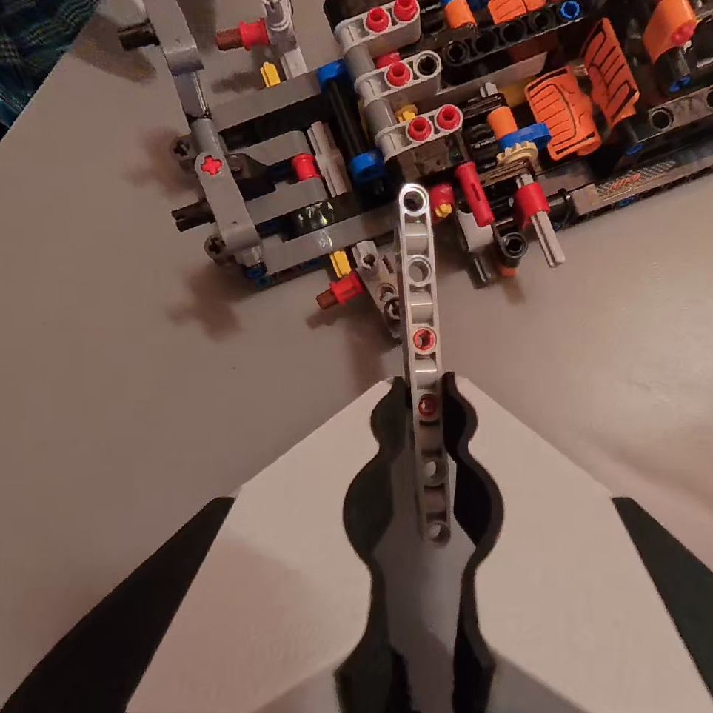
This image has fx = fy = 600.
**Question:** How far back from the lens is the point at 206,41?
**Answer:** The depth is 222 millimeters.

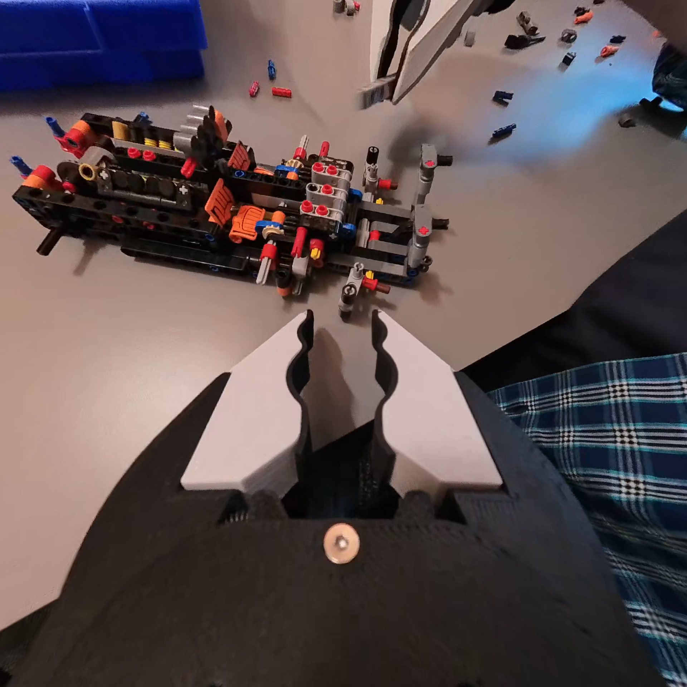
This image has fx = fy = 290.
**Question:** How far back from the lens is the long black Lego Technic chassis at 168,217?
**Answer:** The depth is 152 millimeters.

